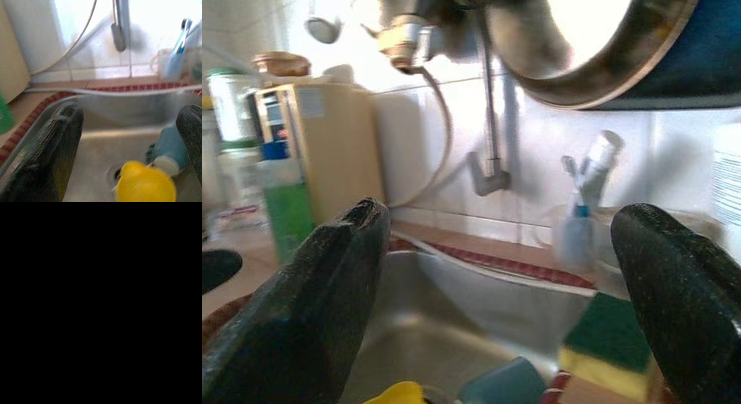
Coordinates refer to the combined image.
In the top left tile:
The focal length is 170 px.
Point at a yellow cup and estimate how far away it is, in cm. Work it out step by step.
Position in the image: (146, 183)
Opposite edges: (118, 181), (172, 181)
Apparent span = 172 - 118 = 54 px
Physical span ≈ 10.1 cm
Depth = focal length × physical span / apparent span = 170 × 10.1 / 54 = 31.8 cm
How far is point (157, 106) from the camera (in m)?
0.466
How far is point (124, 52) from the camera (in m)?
0.488
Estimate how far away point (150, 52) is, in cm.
48.7
